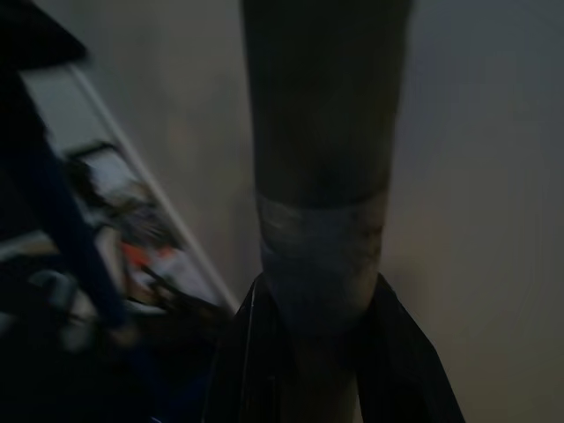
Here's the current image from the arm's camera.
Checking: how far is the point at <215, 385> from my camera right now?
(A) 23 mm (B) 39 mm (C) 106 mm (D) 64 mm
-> (D)
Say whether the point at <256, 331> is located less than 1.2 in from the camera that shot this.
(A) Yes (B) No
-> (B)
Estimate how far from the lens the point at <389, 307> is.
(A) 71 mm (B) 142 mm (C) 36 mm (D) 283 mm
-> (A)
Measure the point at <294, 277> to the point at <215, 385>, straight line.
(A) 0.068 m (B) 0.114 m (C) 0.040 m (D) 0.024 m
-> (D)
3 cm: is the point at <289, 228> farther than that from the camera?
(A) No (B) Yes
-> (B)
